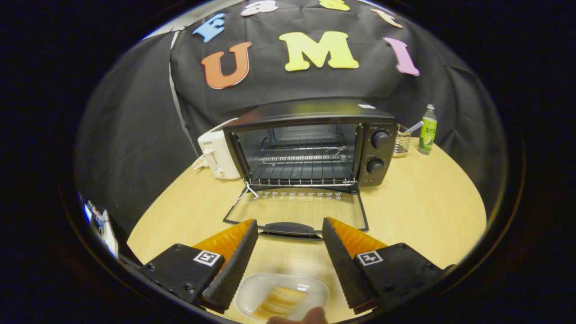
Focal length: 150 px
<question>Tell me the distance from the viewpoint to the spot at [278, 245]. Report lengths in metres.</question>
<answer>0.222 m</answer>
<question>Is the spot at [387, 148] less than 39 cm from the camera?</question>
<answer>Yes</answer>
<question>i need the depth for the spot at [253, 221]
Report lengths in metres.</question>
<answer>0.141 m</answer>
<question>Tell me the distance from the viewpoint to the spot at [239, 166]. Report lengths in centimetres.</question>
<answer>31.8 cm</answer>
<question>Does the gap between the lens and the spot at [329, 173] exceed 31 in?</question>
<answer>No</answer>
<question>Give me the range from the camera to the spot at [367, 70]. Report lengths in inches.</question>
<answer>18.5 in</answer>
